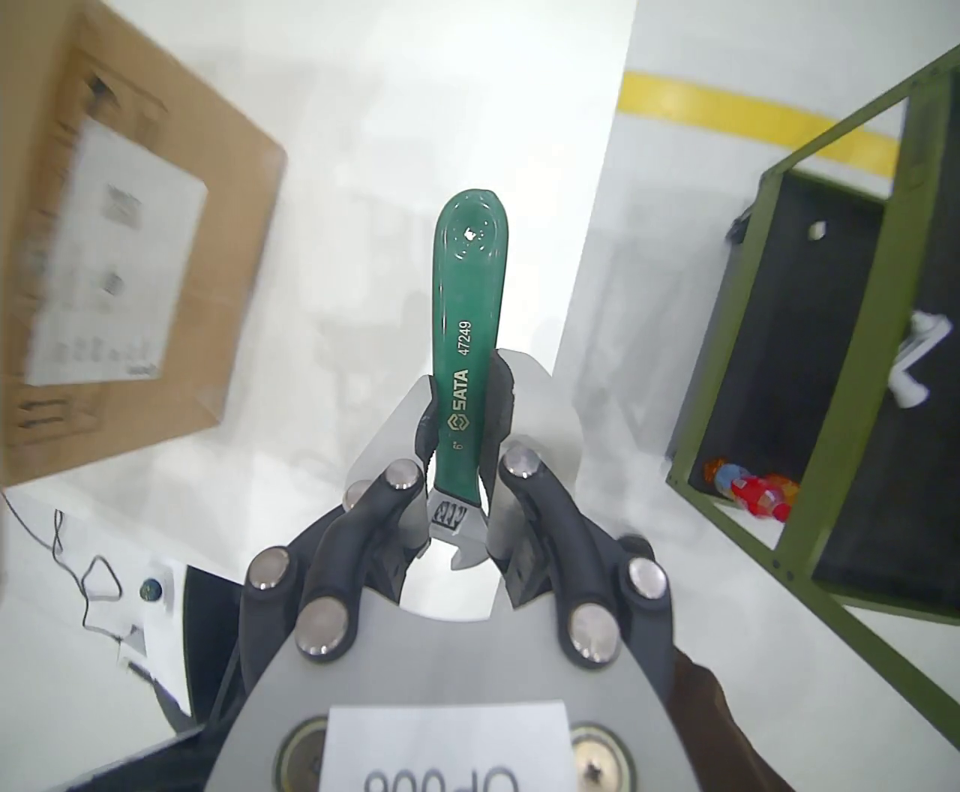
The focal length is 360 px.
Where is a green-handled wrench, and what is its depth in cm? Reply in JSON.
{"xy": [471, 223], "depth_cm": 10.6}
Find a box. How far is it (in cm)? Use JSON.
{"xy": [138, 196], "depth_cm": 18.1}
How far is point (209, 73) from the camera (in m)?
0.271
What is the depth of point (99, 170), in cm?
15.8
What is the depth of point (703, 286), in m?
0.796
